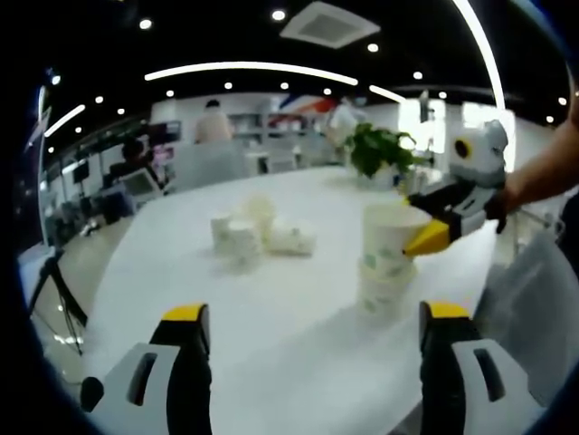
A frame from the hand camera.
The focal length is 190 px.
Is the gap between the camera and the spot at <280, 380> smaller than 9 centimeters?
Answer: no
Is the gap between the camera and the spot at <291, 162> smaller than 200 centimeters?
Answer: no
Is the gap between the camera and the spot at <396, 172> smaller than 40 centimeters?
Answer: no
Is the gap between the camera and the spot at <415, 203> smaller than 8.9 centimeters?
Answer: no
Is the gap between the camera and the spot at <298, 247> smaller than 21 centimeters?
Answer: no
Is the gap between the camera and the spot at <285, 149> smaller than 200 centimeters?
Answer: no
